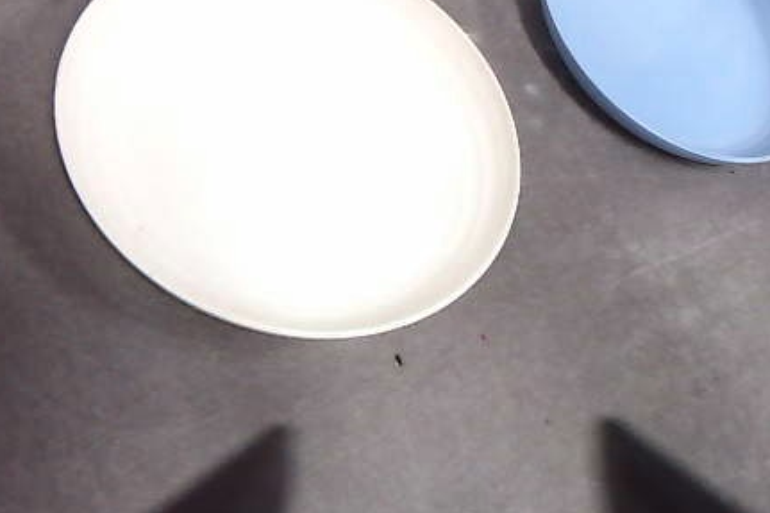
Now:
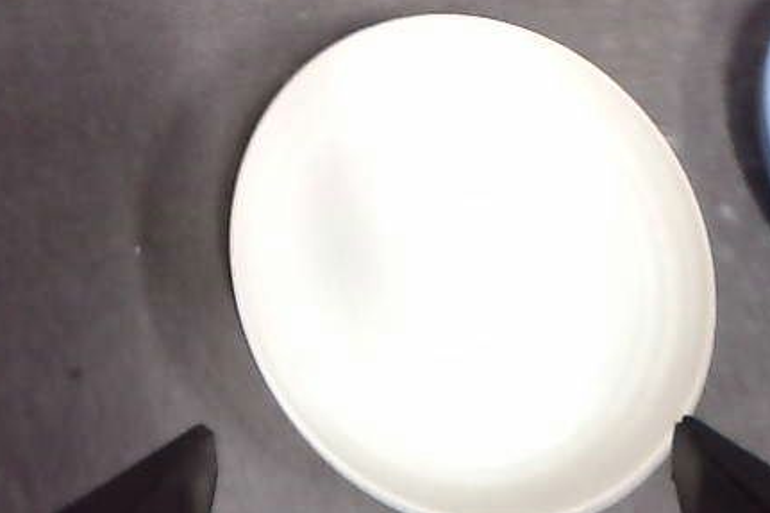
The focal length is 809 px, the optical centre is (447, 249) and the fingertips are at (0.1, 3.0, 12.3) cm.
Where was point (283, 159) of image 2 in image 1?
[101, 56]
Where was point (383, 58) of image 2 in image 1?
out of view
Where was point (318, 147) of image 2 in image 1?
[136, 52]
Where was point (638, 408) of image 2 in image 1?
[464, 240]
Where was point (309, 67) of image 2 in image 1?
out of view
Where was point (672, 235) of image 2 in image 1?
[476, 101]
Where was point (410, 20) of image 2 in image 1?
out of view
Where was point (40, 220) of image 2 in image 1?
out of view
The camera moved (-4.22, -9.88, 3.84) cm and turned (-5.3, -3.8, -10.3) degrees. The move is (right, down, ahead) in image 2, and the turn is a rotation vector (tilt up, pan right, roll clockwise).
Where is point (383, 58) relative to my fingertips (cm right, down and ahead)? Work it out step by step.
In image 1: out of view, so can't triangulate
Estimated depth: about 32.4 cm
Right of the camera = (x - centre x) * depth / focal length = (383 - 447) * 32.4 / 809 = -2.6 cm
Down from the camera = (y - centre y) * depth / focal length = (58 - 249) * 32.4 / 809 = -7.6 cm
From the fingertips = (right, down, depth) - fingertips = (-2.6, -7.6, 32.4) - (0.1, 3.0, 12.3) = (-2.7, -10.6, 20.1) cm
Would closing now pinch that exact spot? no
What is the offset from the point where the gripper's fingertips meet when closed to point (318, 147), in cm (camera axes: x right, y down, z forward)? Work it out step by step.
In image 1: (136, 52)
Lens distortion: small
With the camera's turn undone = (136, 52) rotated by (5.3, 3.8, 10.3) degrees = (234, -73)
Disparity in y = -73 - 147 = -220 px
Pixels from centre = -73 - 249 = -322 px
Depth = (focal length * move down - pixels from centre * move ahead) / disparity = (809 * (-9.88) - (-322) * 3.84) / (-220) = (-7992.92 - (-1236.48)) / (-220) = -6756.44 / (-220) = 30.7 cm
Right of the camera = (x - centre x) * depth / focal length = (318 - 447) * 30.7 / 809 = -4.9 cm
Down from the camera = (y - centre y) * depth / focal length = (147 - 249) * 30.7 / 809 = -3.9 cm
From the fingertips = (right, down, depth) - fingertips = (-4.9, -3.9, 30.7) - (0.1, 3.0, 12.3) = (-5.0, -6.9, 18.4) cm
Would closing now pinch that exact spot? no
